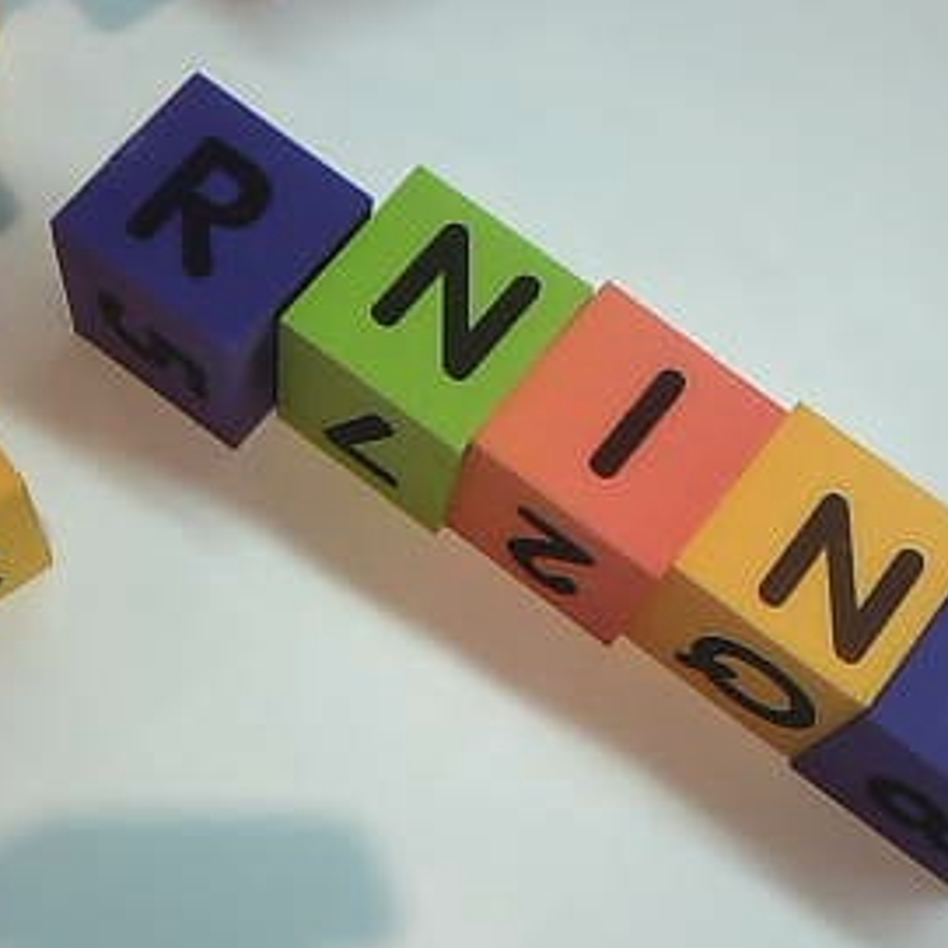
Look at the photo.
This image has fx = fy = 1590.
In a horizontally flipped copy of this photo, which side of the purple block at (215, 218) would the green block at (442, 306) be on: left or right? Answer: left
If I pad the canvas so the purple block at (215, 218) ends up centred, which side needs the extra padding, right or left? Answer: left
